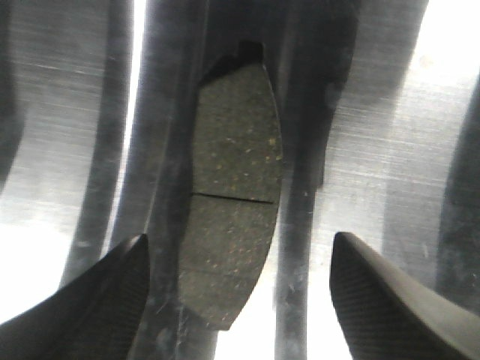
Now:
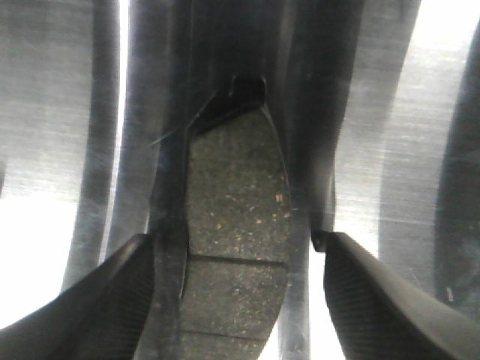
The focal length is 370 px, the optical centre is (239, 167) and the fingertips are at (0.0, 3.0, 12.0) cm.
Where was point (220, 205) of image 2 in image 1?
[221, 147]
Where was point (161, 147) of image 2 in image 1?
[173, 100]
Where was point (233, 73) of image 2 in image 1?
[238, 38]
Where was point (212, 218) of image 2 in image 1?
[213, 159]
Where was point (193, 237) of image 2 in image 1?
[196, 176]
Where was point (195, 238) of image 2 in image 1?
[198, 177]
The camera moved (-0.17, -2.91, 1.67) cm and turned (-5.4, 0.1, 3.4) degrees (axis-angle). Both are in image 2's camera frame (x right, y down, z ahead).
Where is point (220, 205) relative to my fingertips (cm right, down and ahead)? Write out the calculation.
In image 1: (221, 147)
Lens distortion: small
With the camera's turn undone = (221, 147) rotated by (5.4, -0.1, -3.4) degrees = (218, 113)
Disparity in y = 113 - 205 = -92 px
Pixels from centre = 113 - 167 = -54 px
Depth = (focal length × move down - pixels from centre × move ahead) / disparity = (370 × (-2.91) - (-54) × 1.67) / (-92) = (-1076.7 - (-90.18)) / (-92) = -986.52 / (-92) = 10.7 cm
Right of the camera = (x - centre x) × depth / focal length = (220 - 239) × 10.7 / 370 = -0.5 cm
Down from the camera = (y - centre y) × depth / focal length = (205 - 167) × 10.7 / 370 = 1.1 cm
Offset = (right, down, depth) - fingertips = (-0.5, 1.1, 10.7) - (0.0, 3.0, 12.0) = (-0.5, -1.9, -1.3) cm
If I closed now, would that point be between the fingertips? no
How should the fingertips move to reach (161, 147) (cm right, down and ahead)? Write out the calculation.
In image 1: (173, 100)
Lens distortion: small
With the camera's turn undone = (173, 100) rotated by (5.4, -0.1, -3.4) degrees = (166, 67)
Disparity in y = 67 - 147 = -80 px
Pixels from centre = 67 - 167 = -100 px
Depth = (focal length × move down - pixels from centre × move ahead) / disparity = (370 × (-2.91) - (-100) × 1.67) / (-80) = (-1076.7 - (-167)) / (-80) = -909.7 / (-80) = 11.4 cm
Right of the camera = (x - centre x) × depth / focal length = (161 - 239) × 11.4 / 370 = -2.4 cm
Down from the camera = (y - centre y) × depth / focal length = (147 - 167) × 11.4 / 370 = -0.6 cm
Offset = (right, down, depth) - fingertips = (-2.4, -0.6, 11.4) - (0.0, 3.0, 12.0) = (-2.4, -3.6, -0.6) cm
If I closed now, would that point be between the fingertips? no
